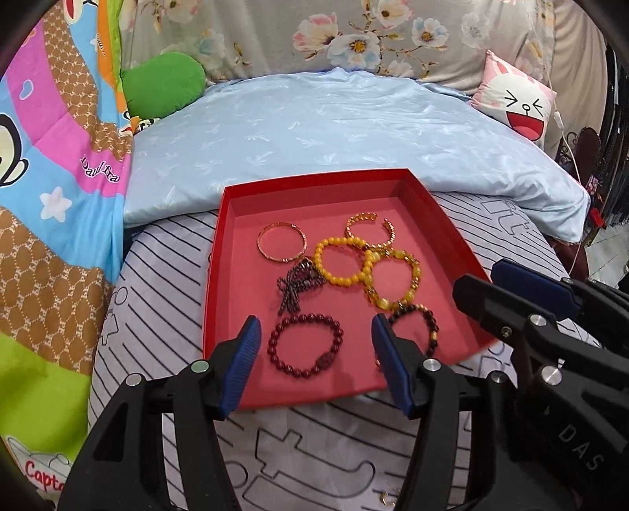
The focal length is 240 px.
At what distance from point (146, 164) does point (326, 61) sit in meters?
0.820

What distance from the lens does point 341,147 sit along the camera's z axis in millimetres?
360

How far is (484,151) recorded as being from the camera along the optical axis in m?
0.402

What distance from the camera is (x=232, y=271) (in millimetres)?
250

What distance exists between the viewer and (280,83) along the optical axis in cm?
70.3

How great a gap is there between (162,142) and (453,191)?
58.8 centimetres

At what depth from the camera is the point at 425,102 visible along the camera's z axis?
0.628 m

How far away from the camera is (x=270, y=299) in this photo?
0.750 ft

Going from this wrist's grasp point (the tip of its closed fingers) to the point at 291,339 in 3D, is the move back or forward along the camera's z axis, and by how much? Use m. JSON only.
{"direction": "forward", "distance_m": 0.072}

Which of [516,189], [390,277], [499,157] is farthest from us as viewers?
[499,157]

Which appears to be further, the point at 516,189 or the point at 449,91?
the point at 449,91

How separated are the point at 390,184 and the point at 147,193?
14.08 inches

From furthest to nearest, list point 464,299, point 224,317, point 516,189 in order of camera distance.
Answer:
1. point 516,189
2. point 224,317
3. point 464,299

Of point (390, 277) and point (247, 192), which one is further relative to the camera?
point (247, 192)

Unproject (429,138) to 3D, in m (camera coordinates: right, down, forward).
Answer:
(0.233, -0.240, 0.411)

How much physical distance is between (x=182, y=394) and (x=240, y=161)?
340 mm

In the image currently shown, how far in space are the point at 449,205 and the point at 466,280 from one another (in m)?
0.273

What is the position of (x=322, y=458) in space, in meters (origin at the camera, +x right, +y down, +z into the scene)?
(0.006, 0.153, 0.136)

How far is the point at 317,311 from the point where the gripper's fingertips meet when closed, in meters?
0.090

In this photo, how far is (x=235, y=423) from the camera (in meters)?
0.153

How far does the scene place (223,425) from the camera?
0.152 meters

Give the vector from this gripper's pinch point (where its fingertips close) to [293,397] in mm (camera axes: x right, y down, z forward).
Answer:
(-17, 78, 38)

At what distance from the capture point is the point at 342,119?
1.467 ft

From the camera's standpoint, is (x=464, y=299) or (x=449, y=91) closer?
(x=464, y=299)

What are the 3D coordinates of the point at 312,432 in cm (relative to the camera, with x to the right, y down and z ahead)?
(-0.2, 13.5, 15.1)

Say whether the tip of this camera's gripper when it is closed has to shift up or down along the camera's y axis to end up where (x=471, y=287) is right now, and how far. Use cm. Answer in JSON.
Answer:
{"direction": "up", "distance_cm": 2.1}

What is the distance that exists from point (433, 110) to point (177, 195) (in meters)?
0.711
